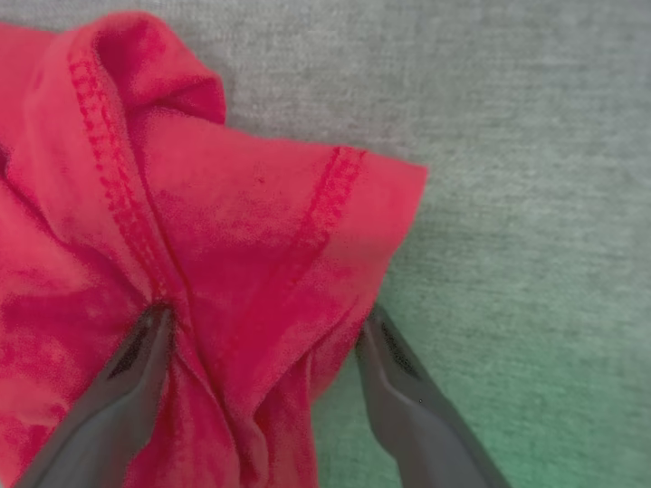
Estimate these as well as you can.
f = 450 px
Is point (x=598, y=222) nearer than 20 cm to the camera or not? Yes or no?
Yes
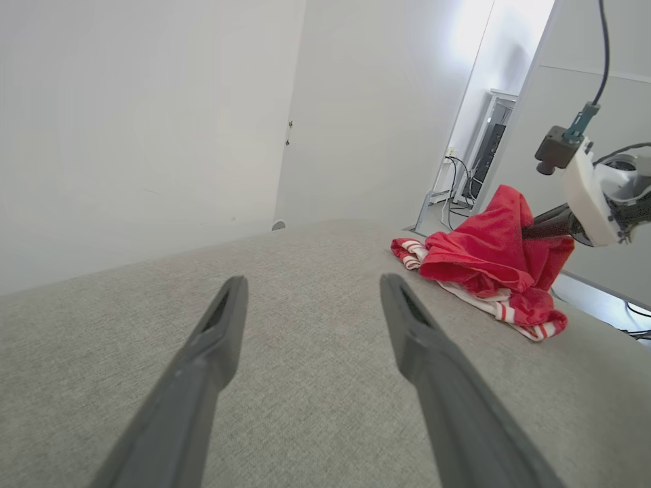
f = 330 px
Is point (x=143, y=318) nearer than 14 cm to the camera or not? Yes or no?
No
